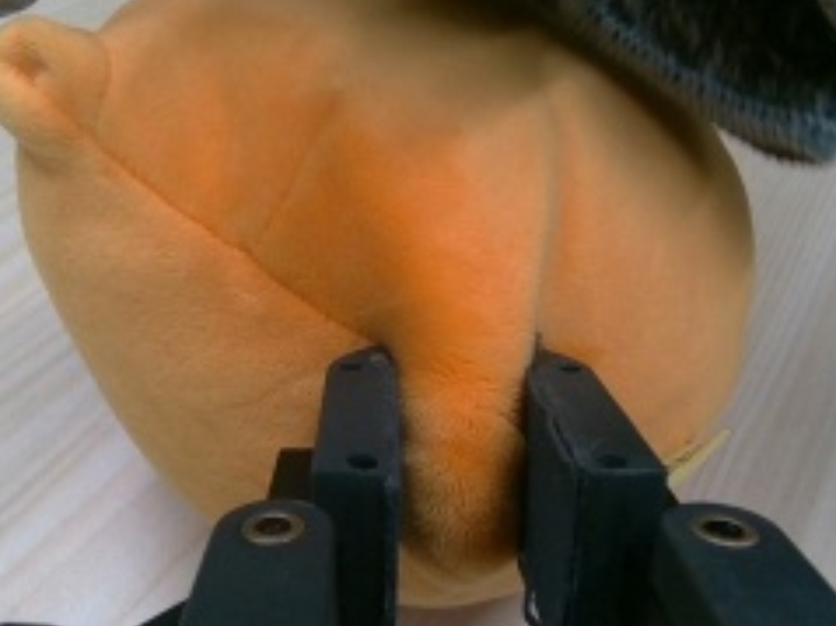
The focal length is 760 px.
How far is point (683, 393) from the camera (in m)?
0.127
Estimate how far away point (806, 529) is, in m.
0.177
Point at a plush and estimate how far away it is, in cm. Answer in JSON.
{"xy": [344, 169], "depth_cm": 11.1}
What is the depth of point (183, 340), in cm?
10.7
